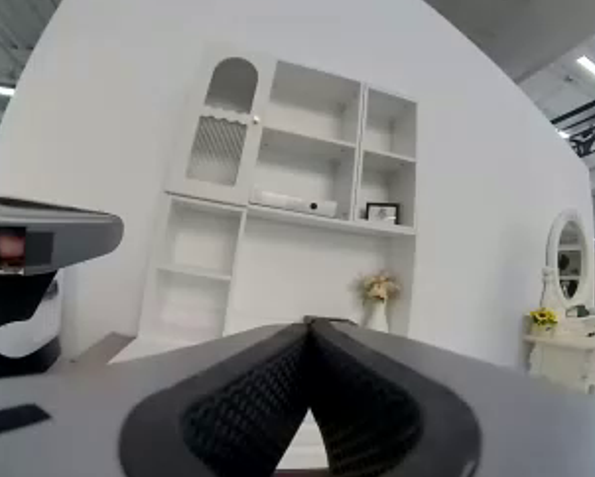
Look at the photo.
The point at (572, 68) is at a depth of 3.678 m.
Measured from the camera, the point at (71, 154) is 1.139 m away.
Looking at the point at (479, 178) and the point at (67, 196), what sits nearer the lens is the point at (67, 196).
Of the point at (251, 68) and the point at (511, 296), the lower depth value goes to the point at (251, 68).
